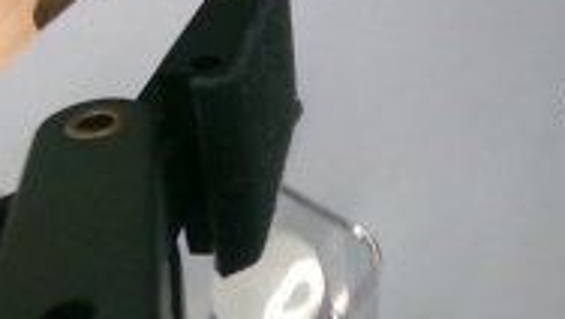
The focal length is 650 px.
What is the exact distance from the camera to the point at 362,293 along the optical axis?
161 mm

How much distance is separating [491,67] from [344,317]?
0.571 ft

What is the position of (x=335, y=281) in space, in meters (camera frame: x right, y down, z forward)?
(0.014, 0.030, 0.170)

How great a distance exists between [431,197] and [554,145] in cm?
5.9

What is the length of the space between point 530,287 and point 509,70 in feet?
0.334

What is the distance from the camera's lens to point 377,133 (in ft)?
0.917

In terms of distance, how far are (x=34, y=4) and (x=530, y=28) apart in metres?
0.263

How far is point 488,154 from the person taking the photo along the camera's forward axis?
26.8 cm

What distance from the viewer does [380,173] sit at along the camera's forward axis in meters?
0.270

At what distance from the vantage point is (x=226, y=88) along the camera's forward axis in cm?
8.4

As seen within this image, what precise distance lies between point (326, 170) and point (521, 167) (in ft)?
0.268

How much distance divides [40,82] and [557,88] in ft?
0.771

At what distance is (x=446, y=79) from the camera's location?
0.289m

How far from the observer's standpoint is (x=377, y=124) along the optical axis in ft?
0.925

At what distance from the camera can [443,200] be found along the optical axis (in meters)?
0.260

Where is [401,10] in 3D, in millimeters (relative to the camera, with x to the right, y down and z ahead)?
(59, -73, 313)

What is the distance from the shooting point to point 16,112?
1.009 feet

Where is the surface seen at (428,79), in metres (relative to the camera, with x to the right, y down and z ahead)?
(0.067, -0.036, 0.291)
